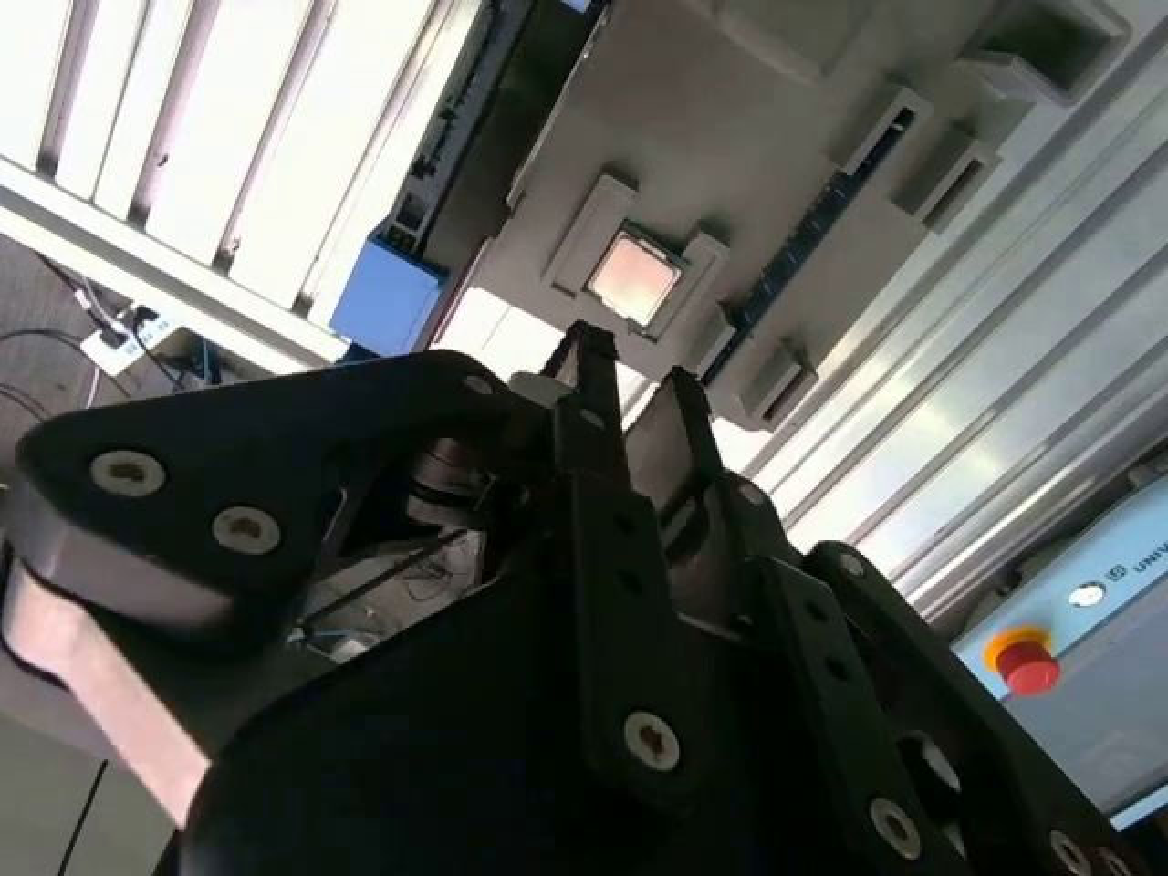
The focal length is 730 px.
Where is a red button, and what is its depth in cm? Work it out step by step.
Location: (1028, 667)
Edge pixels: (1016, 643), (1041, 692)
Size in the image = sqrt((1041 - 1016)^2 + (692 - 643)^2) = 55 px
Actual size ≈ 2.9 cm
Distance from the camera = focal length * actual size / size in the image = 730 * 2.9 / 55 = 38.5 cm
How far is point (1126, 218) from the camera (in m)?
0.317
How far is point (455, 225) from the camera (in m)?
0.169
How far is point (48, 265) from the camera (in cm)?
120.8
